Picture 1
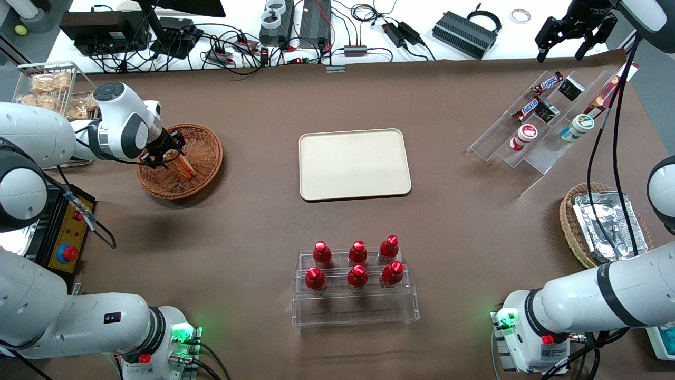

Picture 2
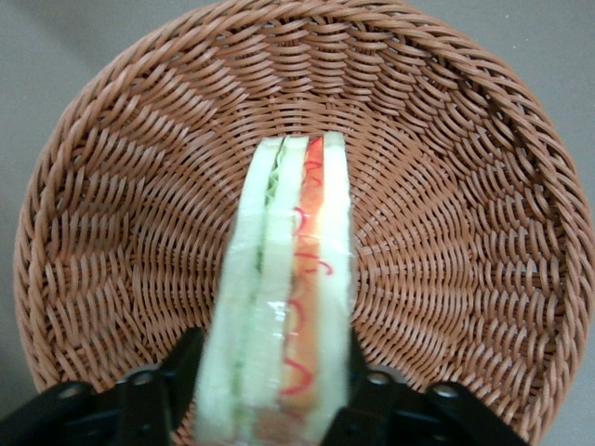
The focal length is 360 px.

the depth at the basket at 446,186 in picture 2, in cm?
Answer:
22.0 centimetres
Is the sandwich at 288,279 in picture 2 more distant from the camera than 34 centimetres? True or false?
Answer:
false
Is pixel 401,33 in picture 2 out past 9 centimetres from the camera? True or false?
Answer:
true
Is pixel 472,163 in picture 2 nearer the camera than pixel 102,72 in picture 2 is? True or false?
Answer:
false
